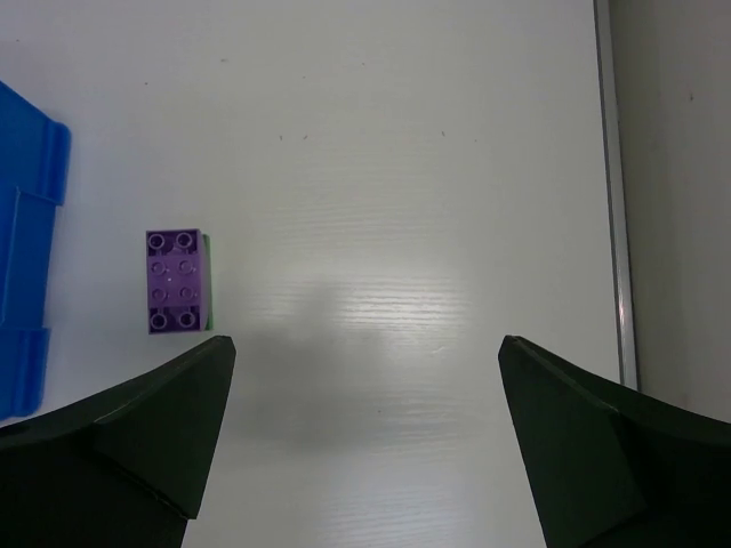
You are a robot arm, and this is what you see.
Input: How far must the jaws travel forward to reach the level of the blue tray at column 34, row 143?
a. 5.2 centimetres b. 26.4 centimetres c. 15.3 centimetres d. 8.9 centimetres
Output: c. 15.3 centimetres
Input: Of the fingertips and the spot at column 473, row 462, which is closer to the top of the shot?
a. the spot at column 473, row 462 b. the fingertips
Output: b. the fingertips
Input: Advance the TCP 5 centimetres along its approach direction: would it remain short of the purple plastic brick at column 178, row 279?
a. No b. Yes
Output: b. Yes
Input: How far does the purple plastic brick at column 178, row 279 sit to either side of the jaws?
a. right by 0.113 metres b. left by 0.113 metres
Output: b. left by 0.113 metres
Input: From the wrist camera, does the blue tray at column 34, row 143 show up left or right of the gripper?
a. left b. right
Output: a. left
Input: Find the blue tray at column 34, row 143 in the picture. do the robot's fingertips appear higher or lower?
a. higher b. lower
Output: b. lower
